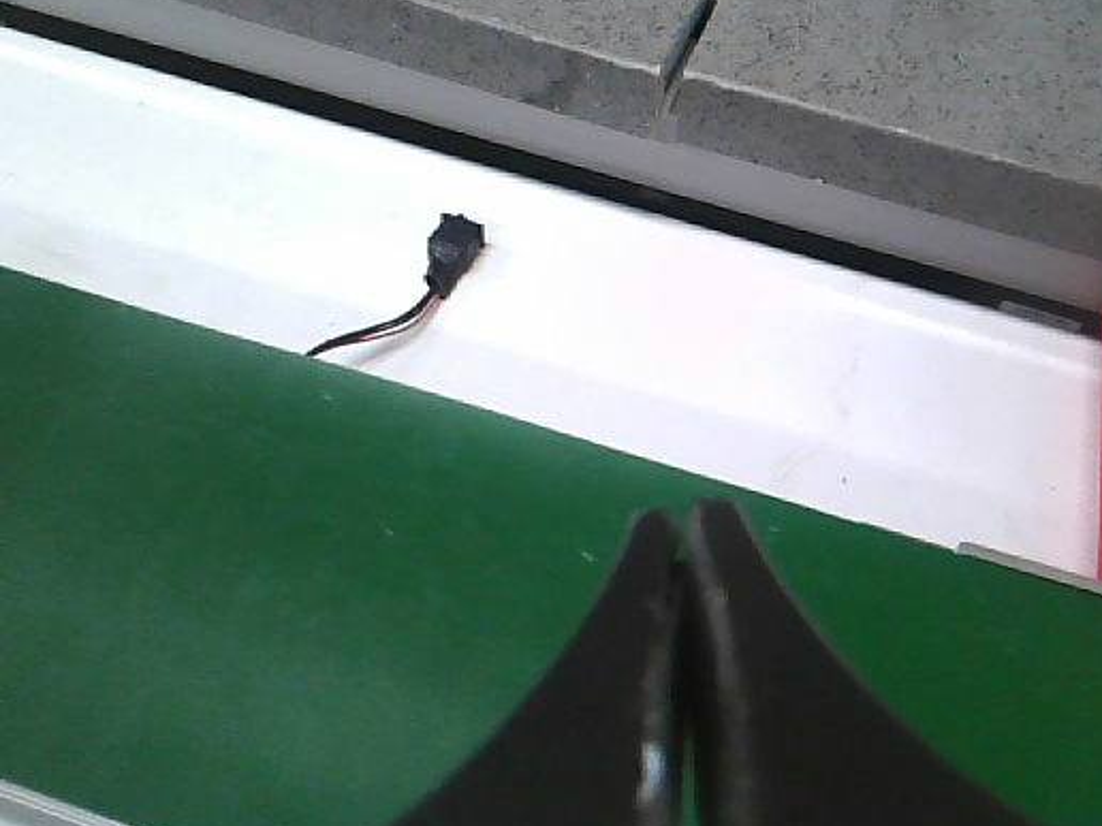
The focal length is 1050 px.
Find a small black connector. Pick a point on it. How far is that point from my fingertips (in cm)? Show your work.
Where the fingertips would meet: at (703, 590), depth ≈ 11.7 cm
Small black connector: at (458, 240), depth ≈ 48.9 cm
Ahead = object depth - fingertip depth = 48.9 - 11.7 = 37.2 cm
Right of the fingertips ≈ -10.5 cm
Down from the fingertips ≈ -6.1 cm
Straight-line distance = √(ahead² + right² + down²) = √(37.2² + (-10.5)² + (-6.1)²) = 39.1 cm
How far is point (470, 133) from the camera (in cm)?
53.4
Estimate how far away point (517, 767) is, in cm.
6.7
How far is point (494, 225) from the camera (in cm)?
51.0
